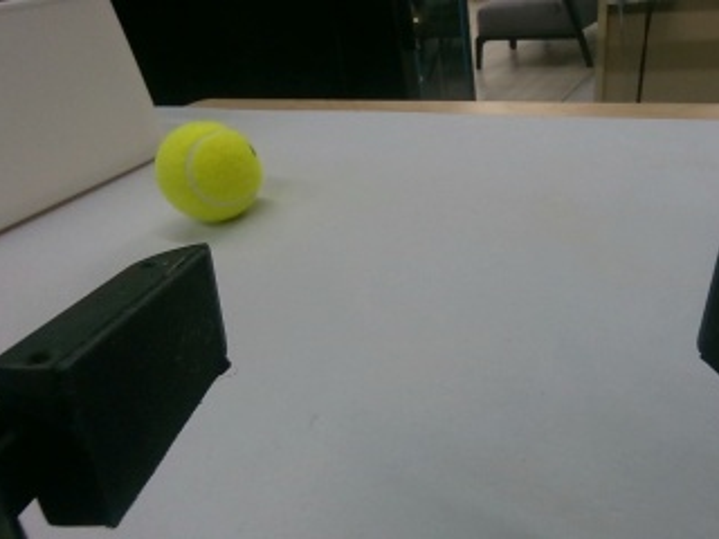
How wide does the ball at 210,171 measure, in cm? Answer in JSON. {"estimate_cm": 6.4}
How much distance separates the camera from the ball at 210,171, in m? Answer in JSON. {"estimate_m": 0.302}
